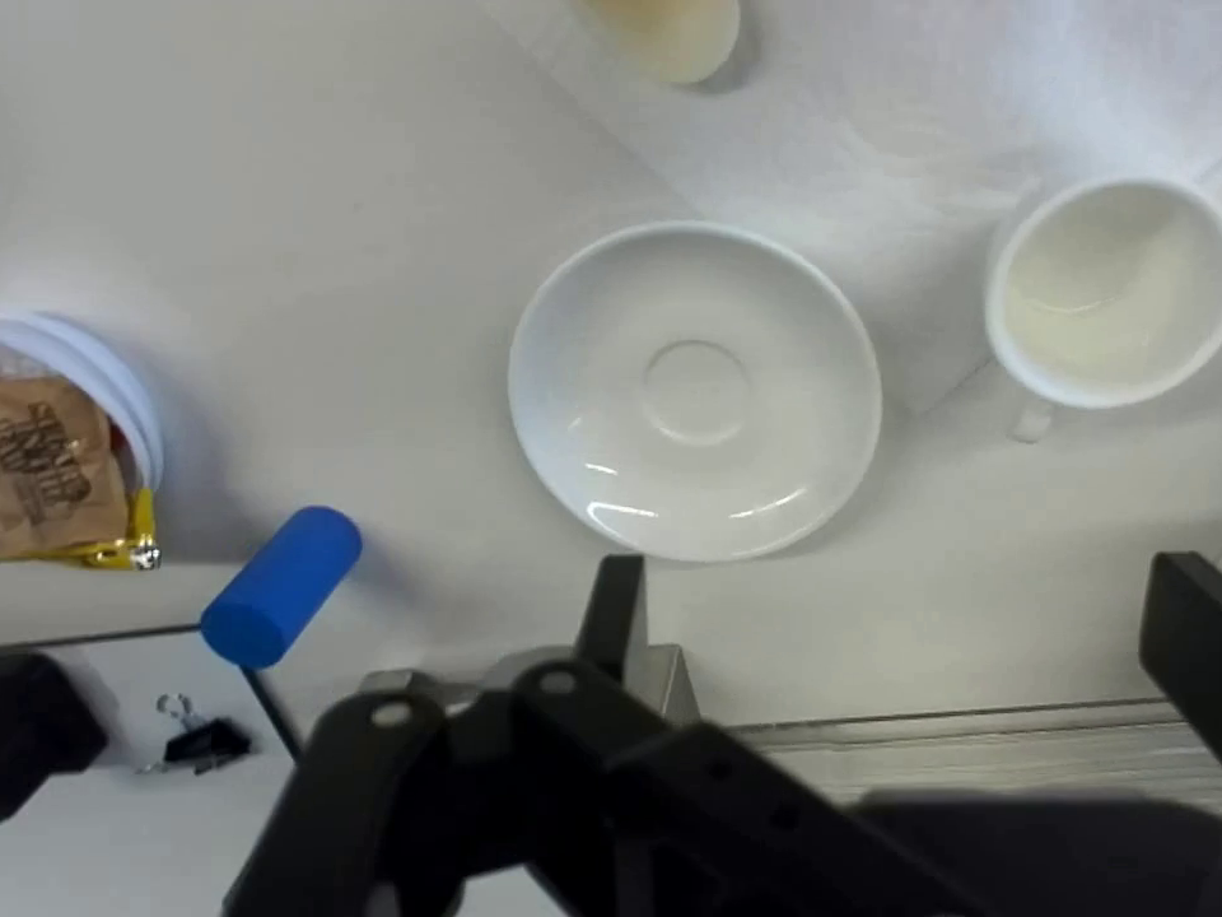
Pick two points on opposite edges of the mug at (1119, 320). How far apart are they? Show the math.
Physical span ≈ 6.9 cm
Edges: (1092, 188), (1137, 402)
Span in the image = √((1137 - 1092)² + (402 - 188)²) = 219 px
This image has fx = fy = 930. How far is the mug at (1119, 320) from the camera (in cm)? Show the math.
Distance = focal length · physical span / span in the image = 930 · 6.9 / 219 = 29.3 cm
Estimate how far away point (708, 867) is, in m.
0.084
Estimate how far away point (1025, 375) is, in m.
0.289
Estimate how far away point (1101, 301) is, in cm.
29.3
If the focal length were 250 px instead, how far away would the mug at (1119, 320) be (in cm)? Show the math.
Distance = focal length · physical span / span in the image = 250 · 6.9 / 219 = 7.9 cm
